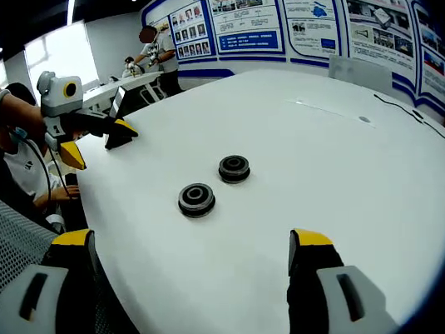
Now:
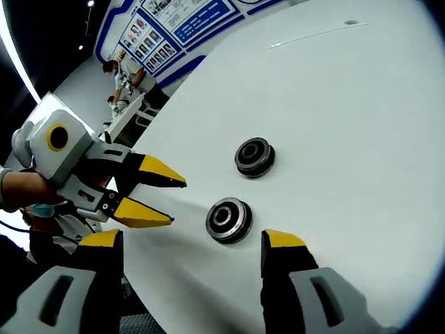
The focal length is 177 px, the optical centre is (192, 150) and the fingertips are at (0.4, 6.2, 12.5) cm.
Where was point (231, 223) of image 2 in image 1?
[199, 201]
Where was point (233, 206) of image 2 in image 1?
[205, 192]
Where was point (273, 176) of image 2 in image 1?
[243, 187]
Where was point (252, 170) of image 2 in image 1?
[228, 175]
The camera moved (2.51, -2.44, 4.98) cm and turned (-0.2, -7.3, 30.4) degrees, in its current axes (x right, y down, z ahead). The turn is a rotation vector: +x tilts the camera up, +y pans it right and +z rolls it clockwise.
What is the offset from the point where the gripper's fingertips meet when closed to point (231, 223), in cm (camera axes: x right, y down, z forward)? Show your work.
Match in image 1: (199, 201)
Lens distortion: too large to triangulate
Estimated depth ≈ 13.9 cm
Right of the camera ≈ 3.4 cm
Down from the camera ≈ 6.2 cm
From the fingertips = (right, down, depth) − fingertips = (3.4, 6.2, 13.9) − (0.4, 6.2, 12.5) = (3.0, 0.0, 1.4) cm
Is that point where the fingertips would close? maybe
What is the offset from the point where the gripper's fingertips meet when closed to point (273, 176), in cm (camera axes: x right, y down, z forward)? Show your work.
Match in image 1: (243, 187)
Lens distortion: small
With the camera's turn undone = (243, 187) rotated by (0.2, 7.3, -30.4) degrees = (280, 150)
Disparity in y = 150 − 176 = -26 px
Pixels from centre = 150 − 150 = 0 px
Depth = (focal length × move down − pixels from centre × move ahead) / disparity = (177 × (-2.44) − 0 × 4.98) / (-26) = (-431.88 − 0) / (-26) = -431.88 / (-26) = 16.6 cm
Right of the camera ≈ 8.3 cm
Down from the camera ≈ 2.7 cm
From the fingertips = (right, down, depth) − fingertips = (8.3, 2.7, 16.6) − (0.4, 6.2, 12.5) = (7.9, -3.5, 4.1) cm
Is that point where the fingertips would close? no
